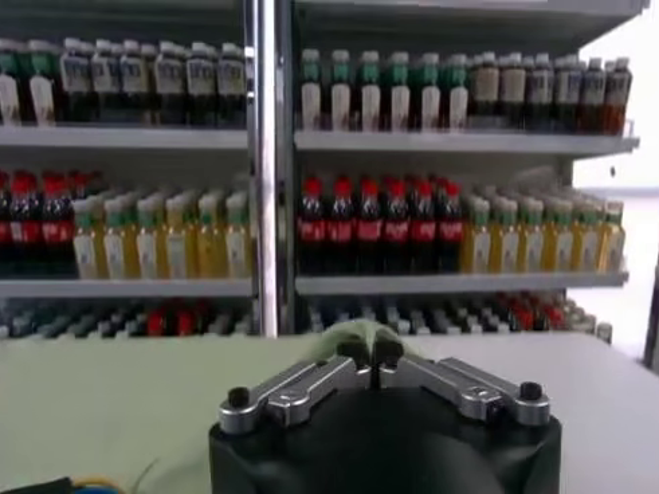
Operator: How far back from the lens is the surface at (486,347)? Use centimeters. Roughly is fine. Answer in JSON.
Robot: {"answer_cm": 56}
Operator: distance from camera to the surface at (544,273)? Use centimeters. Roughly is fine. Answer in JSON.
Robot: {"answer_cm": 113}
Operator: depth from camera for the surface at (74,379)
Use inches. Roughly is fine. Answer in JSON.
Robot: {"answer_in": 19}
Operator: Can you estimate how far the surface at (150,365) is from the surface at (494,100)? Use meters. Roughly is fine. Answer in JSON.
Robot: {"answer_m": 0.99}
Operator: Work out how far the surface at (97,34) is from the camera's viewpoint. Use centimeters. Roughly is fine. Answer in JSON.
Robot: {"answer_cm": 133}
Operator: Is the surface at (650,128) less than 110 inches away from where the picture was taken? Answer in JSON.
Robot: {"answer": true}
